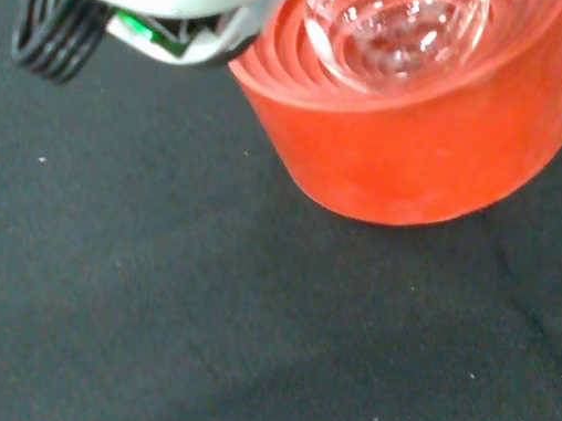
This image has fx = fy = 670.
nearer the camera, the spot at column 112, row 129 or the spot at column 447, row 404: spot at column 447, row 404
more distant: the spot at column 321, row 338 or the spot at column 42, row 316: spot at column 42, row 316
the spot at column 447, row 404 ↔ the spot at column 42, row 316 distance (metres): 0.13
